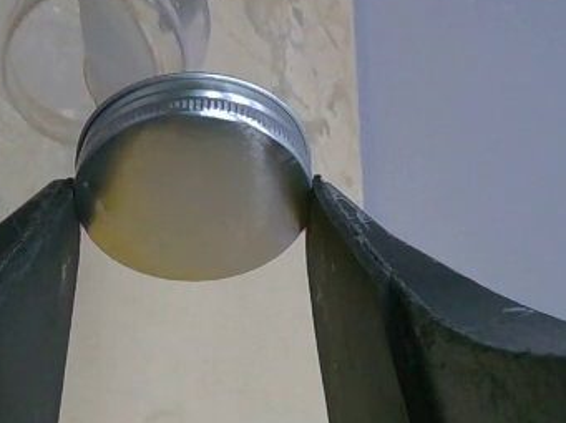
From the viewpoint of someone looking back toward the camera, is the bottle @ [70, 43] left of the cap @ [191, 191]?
no
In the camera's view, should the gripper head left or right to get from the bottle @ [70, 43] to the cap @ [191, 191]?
right
